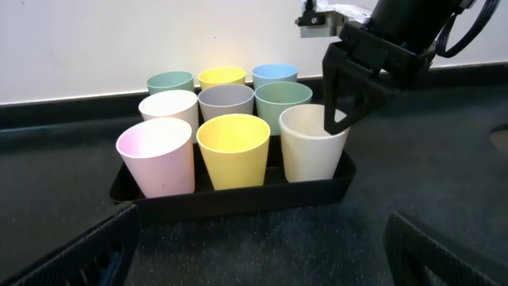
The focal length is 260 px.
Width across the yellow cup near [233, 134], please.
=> My estimate is 0.063 m.
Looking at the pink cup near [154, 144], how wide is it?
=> I'd say 0.064 m.
